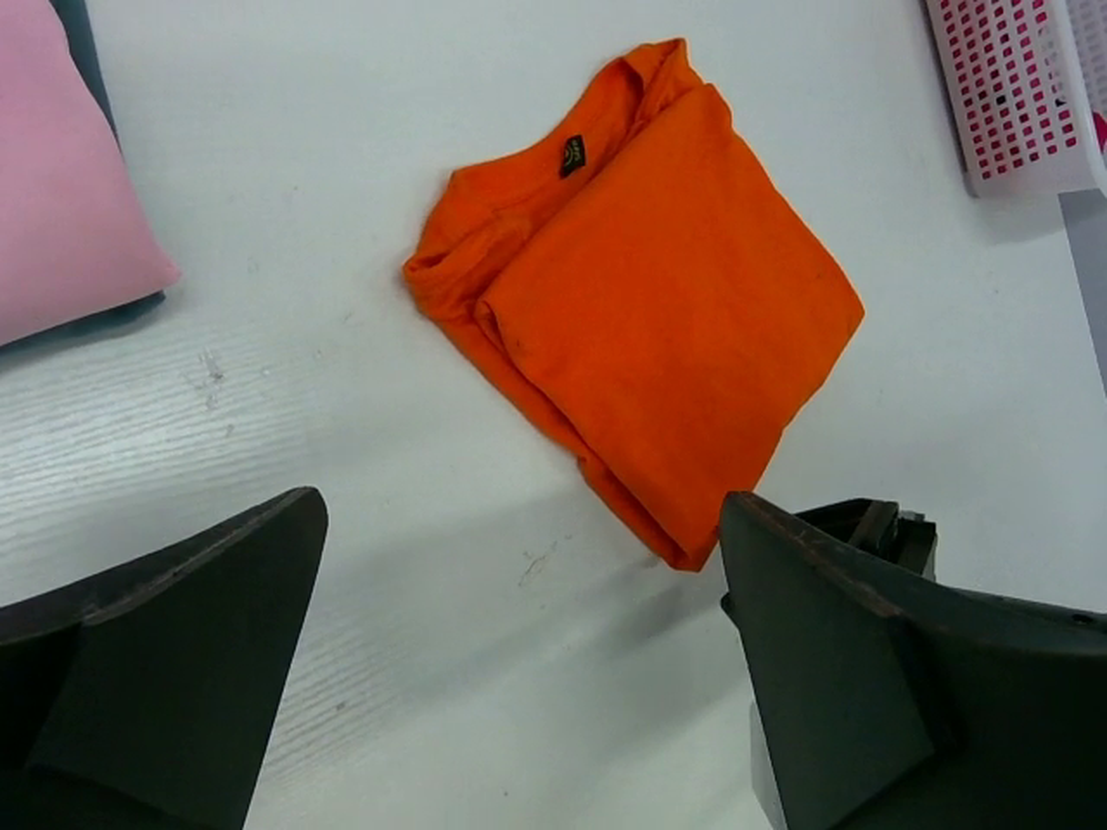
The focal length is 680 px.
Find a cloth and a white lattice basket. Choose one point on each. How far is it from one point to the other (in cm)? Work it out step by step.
Cloth: at (620, 268), depth ≈ 34.9 cm
White lattice basket: at (1024, 61), depth ≈ 50.6 cm
Gap across the image ≈ 37.9 cm
Depth gap = 50.6 − 34.9 = 15.7 cm
Distance = √(gap across the image² + depth gap²) = √(37.9² + 15.7²) = 41.0 cm
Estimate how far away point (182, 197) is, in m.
0.267
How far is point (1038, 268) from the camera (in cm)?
64.4
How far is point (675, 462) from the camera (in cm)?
36.5
